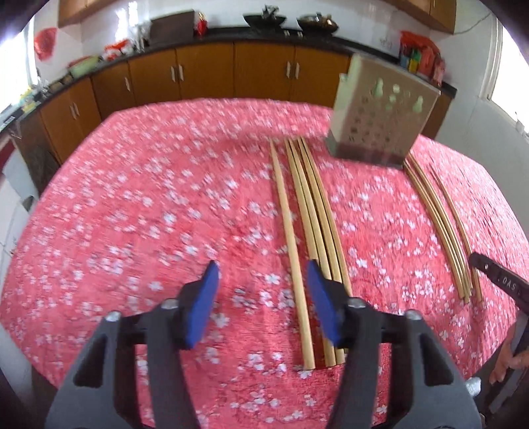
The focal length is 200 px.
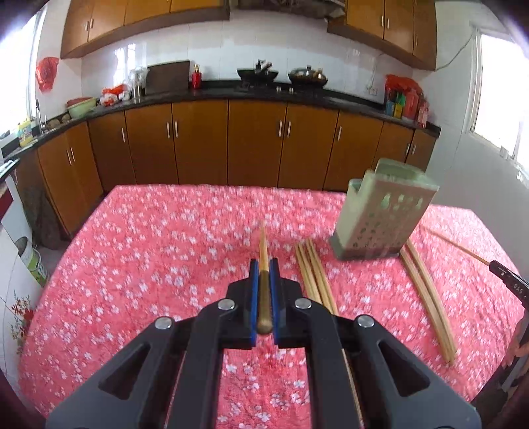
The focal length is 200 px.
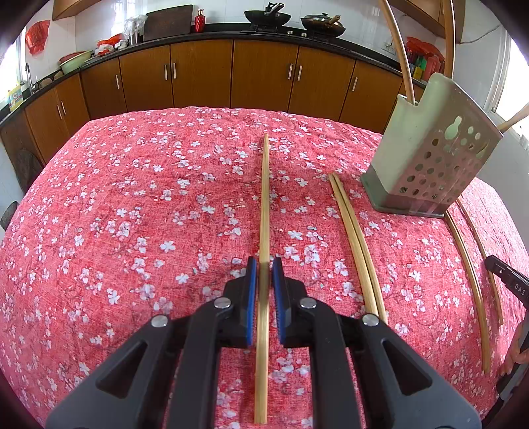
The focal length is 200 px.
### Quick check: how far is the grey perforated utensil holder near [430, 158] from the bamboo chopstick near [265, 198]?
152 millimeters

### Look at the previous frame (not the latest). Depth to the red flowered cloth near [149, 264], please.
Looks like 249 millimeters.

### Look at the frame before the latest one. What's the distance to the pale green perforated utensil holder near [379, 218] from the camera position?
About 240 millimeters from the camera.

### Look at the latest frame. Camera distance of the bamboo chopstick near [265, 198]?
About 164 millimeters.

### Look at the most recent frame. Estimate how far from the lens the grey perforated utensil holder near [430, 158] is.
The camera is 127 millimeters from the grey perforated utensil holder near [430, 158].

